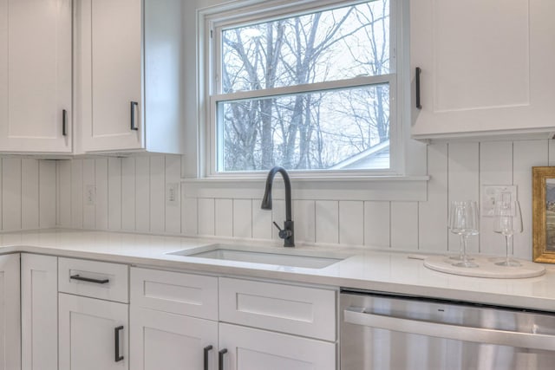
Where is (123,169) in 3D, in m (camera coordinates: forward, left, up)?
(2.49, 0.90, 0.09)

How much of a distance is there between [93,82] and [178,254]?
106 centimetres

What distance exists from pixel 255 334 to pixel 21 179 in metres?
2.00

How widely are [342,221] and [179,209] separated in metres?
0.92

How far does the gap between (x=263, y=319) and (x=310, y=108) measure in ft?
3.50

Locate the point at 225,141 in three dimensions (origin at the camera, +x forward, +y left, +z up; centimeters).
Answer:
(230, 28, 23)

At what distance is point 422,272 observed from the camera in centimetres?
133

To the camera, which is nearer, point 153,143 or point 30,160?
point 153,143

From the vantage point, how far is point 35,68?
7.33 feet

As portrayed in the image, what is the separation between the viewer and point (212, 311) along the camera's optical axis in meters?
1.49

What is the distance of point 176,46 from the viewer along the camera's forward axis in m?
2.26

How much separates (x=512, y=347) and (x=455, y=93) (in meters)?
0.78

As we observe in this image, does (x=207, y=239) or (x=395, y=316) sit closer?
(x=395, y=316)

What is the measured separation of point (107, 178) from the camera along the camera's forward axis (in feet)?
8.38

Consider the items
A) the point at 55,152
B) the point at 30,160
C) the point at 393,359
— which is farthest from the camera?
the point at 30,160

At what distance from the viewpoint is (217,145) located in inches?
90.3

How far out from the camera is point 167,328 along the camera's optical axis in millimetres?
1579

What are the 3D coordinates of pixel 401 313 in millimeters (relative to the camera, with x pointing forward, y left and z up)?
(1190, -348, -358)

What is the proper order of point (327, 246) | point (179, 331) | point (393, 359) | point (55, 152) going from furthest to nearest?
point (55, 152) → point (327, 246) → point (179, 331) → point (393, 359)

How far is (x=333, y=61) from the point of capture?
2.01 meters

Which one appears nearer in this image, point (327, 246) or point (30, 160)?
point (327, 246)

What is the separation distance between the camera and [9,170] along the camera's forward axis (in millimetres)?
2559

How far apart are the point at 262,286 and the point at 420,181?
0.78m
